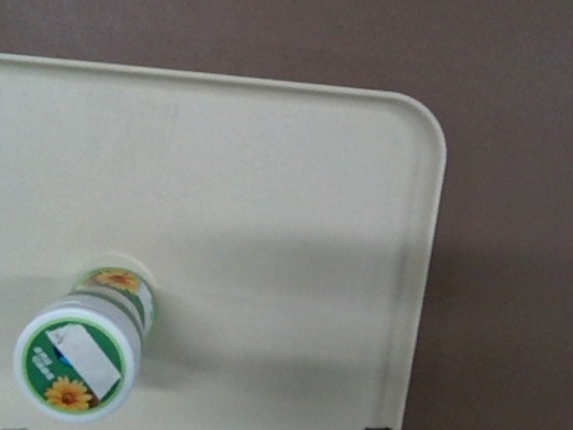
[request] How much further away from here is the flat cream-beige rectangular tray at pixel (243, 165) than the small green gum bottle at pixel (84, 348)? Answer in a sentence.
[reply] It's 8.9 centimeters farther away.
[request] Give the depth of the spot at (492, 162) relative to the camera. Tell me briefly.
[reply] Depth: 33.2 centimeters.
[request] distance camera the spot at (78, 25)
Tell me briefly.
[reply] 30.0 centimeters or so.
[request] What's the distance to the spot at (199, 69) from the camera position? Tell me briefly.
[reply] Approximately 30.9 centimeters.
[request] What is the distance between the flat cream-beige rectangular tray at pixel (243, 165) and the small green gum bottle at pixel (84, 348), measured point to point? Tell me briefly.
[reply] About 13.6 centimeters, straight-line.
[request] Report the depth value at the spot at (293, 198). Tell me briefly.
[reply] Approximately 32.2 centimeters.
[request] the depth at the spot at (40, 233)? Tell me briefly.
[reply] About 31.1 centimeters.
